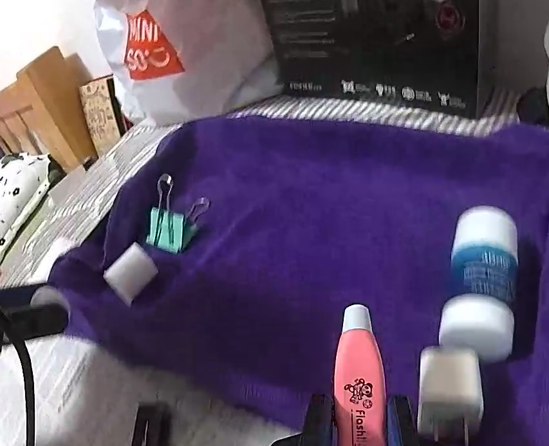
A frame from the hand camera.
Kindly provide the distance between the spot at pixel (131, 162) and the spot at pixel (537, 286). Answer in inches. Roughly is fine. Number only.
17
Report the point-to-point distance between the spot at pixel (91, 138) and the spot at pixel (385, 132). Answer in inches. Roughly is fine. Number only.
33
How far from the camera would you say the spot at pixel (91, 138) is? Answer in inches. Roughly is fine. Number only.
35
